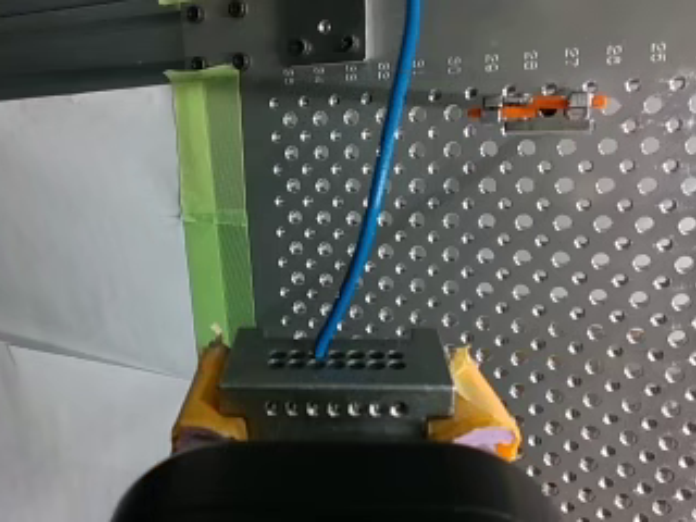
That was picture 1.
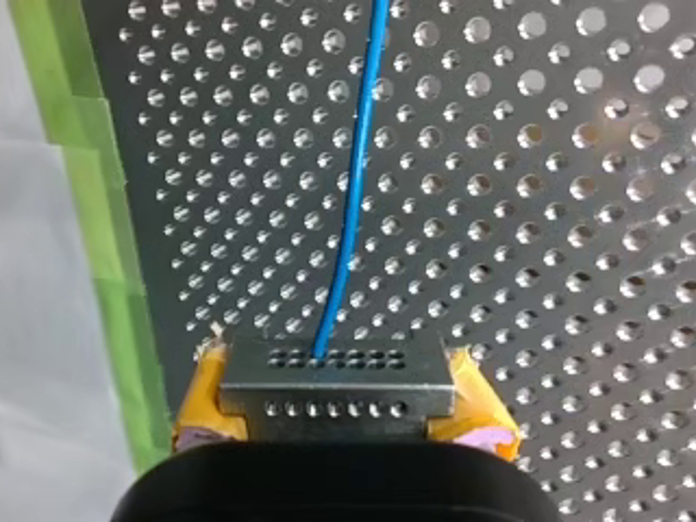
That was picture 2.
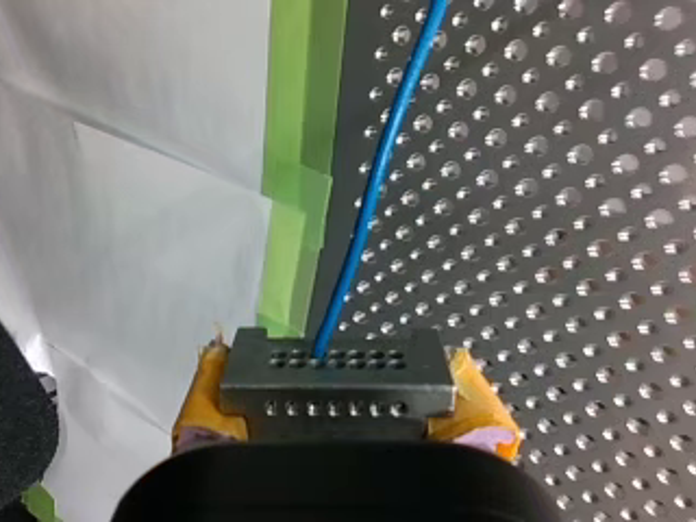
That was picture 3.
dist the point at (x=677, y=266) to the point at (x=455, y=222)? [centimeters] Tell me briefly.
It's about 10.5cm.
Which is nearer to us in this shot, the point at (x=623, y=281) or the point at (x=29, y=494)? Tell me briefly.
The point at (x=623, y=281) is closer.
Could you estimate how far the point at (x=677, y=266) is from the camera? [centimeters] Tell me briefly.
Around 29.6cm.
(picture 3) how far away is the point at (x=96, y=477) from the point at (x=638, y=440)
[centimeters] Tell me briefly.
About 52.1cm.
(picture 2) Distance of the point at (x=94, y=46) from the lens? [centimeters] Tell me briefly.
It's about 32.8cm away.
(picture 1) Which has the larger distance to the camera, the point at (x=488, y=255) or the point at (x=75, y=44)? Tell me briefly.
I'd go with the point at (x=75, y=44).
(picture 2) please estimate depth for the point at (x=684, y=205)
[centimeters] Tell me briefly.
About 24.7cm from the camera.
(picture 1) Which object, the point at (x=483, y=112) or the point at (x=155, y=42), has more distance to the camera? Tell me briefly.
That's the point at (x=155, y=42).
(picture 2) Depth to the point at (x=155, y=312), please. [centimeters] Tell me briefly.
It's 38.7cm away.
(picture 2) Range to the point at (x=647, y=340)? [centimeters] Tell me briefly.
The depth is 27.3cm.
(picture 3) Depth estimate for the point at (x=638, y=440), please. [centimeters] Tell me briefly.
Roughly 32.6cm from the viewpoint.
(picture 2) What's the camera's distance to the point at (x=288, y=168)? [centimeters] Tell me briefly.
It's roughly 31.0cm from the lens.
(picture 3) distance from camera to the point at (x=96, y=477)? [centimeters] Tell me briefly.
Looks like 64.3cm.
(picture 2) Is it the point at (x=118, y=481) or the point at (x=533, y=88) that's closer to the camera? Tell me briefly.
Pretty sure it's the point at (x=533, y=88).
